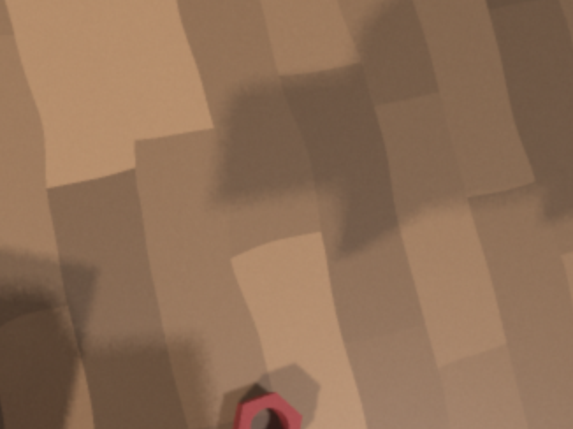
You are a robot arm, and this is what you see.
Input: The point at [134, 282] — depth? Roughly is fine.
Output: About 19cm
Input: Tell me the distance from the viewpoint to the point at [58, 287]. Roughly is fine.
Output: About 18cm
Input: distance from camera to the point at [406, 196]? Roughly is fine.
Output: About 21cm
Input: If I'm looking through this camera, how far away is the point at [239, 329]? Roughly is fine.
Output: About 19cm
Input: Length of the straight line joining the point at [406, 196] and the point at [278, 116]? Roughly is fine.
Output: About 3cm
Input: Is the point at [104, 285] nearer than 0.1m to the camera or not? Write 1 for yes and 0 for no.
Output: 0
